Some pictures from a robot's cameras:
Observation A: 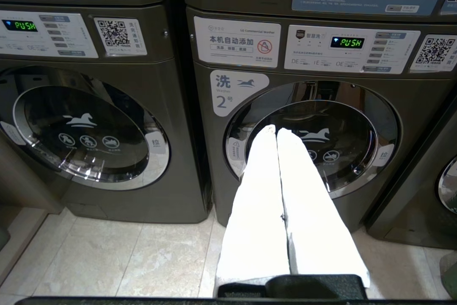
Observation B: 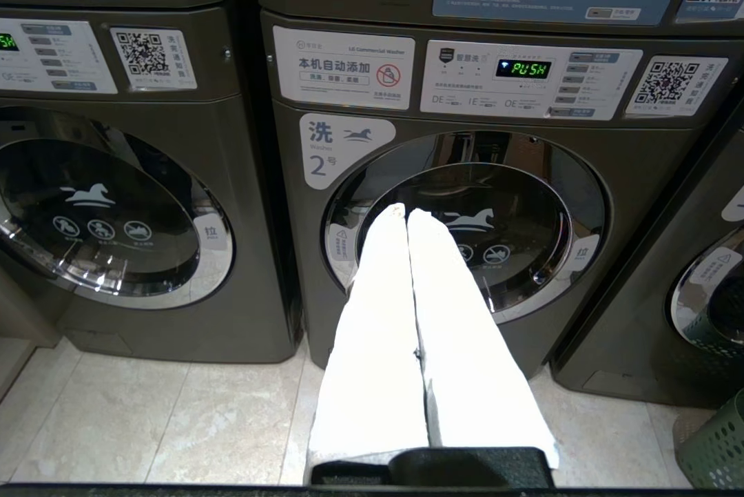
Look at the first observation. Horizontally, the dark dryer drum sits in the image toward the left.
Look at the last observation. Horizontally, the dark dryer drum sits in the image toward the left.
